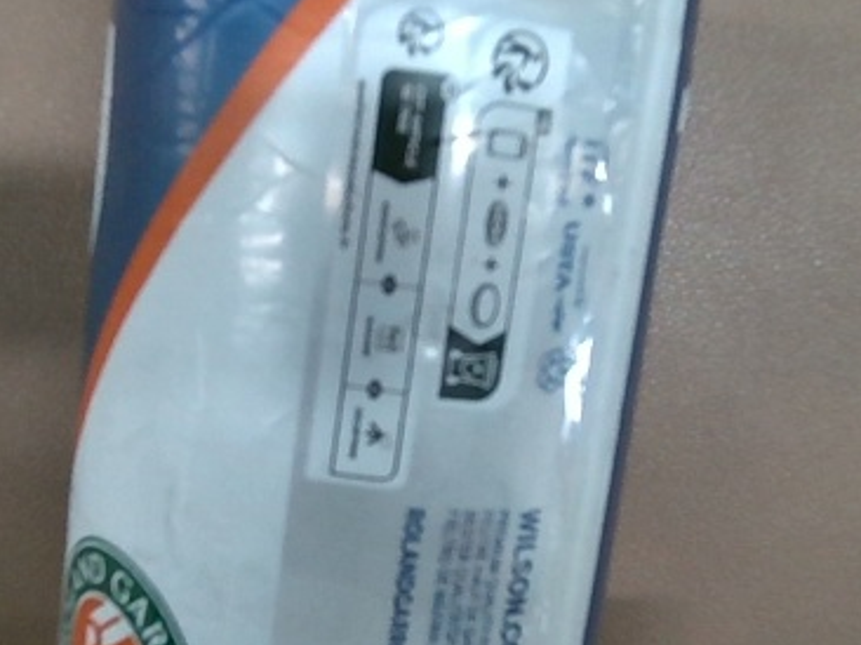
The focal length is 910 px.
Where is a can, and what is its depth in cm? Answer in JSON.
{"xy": [408, 5], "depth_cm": 9.0}
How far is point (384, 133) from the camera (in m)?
0.092
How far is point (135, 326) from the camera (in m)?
0.101
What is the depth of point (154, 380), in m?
0.100
